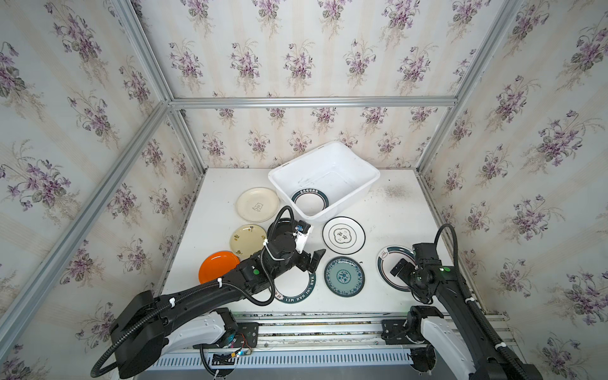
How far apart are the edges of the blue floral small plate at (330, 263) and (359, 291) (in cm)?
14.2
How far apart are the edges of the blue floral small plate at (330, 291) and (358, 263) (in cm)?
15.3
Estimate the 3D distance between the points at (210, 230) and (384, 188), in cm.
85.2
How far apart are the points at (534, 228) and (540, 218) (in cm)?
3.6
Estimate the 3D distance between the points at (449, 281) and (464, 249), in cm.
52.4
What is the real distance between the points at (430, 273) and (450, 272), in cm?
4.6
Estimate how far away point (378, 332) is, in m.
0.763
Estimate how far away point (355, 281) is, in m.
0.856
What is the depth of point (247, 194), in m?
1.108
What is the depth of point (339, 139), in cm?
118.2
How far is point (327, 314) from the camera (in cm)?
81.2
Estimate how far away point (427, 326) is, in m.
0.621
